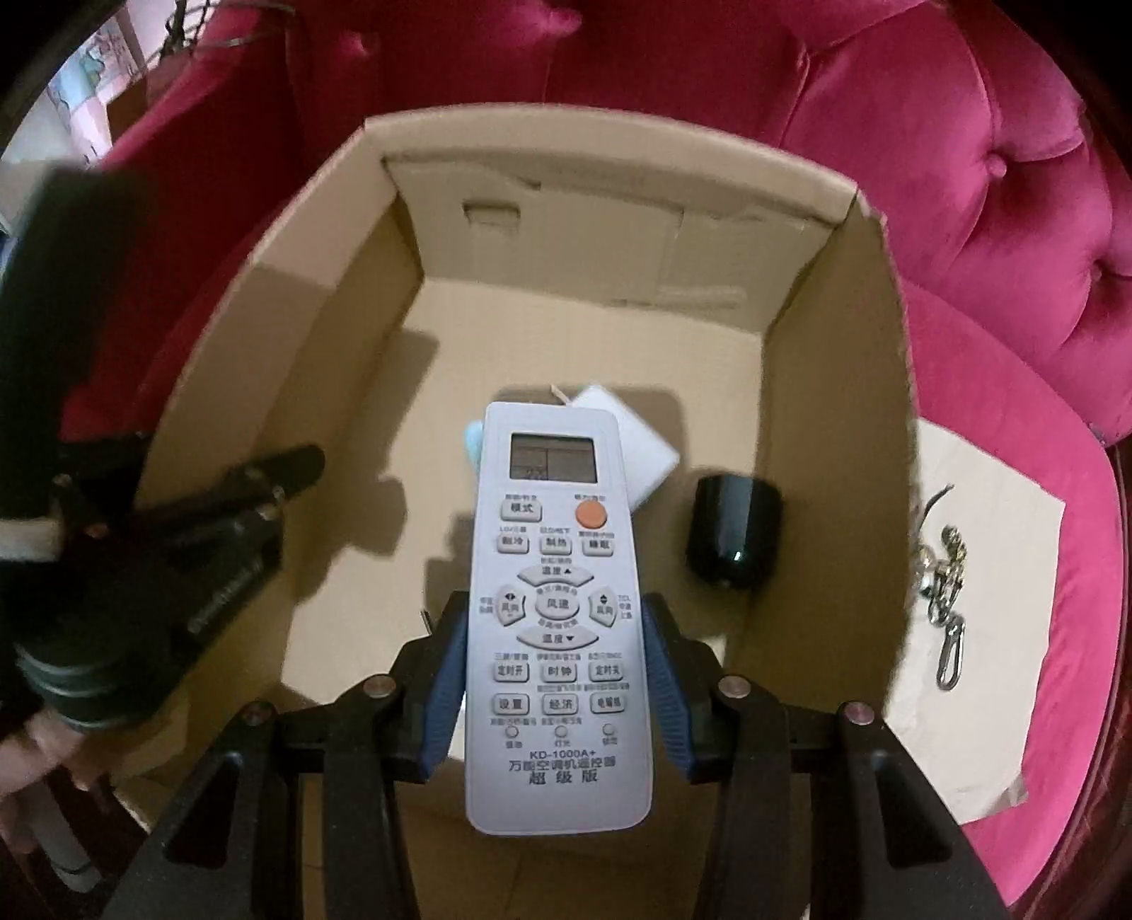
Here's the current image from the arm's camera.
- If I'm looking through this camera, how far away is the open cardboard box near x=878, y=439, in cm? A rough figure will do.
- 10 centimetres.
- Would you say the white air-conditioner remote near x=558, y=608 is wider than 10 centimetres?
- No.
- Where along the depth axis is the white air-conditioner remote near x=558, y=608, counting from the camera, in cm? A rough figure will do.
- 11 centimetres.
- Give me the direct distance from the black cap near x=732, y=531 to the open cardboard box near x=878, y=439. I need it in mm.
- 71 millimetres.
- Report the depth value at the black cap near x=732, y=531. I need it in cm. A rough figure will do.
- 16 centimetres.
